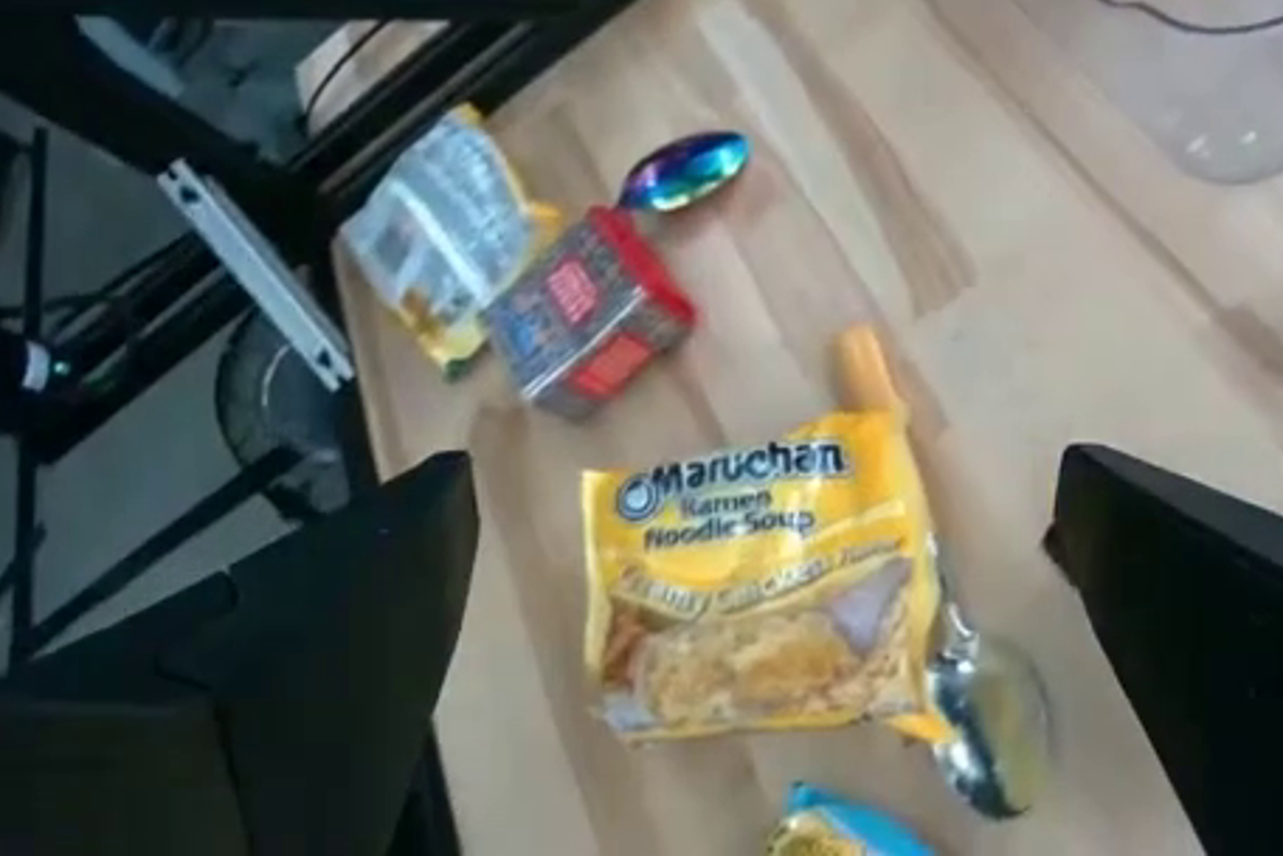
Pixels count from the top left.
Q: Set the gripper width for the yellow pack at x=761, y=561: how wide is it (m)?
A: 0.136 m
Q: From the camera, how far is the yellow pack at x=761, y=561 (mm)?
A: 336 mm
